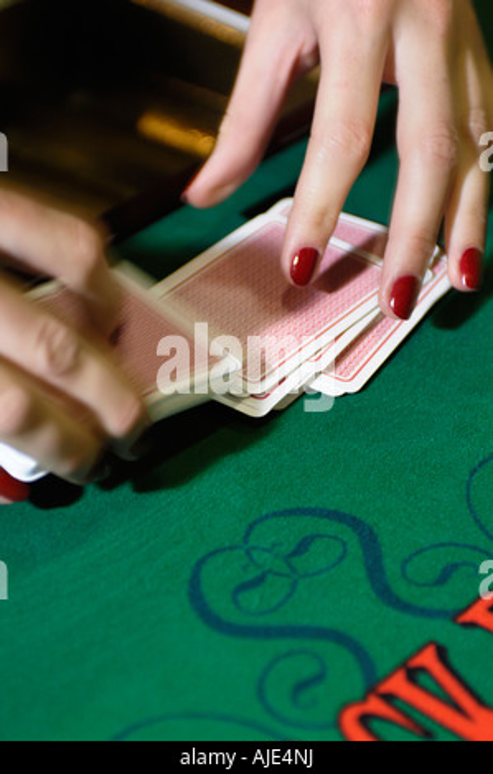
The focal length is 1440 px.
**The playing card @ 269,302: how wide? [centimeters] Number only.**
6

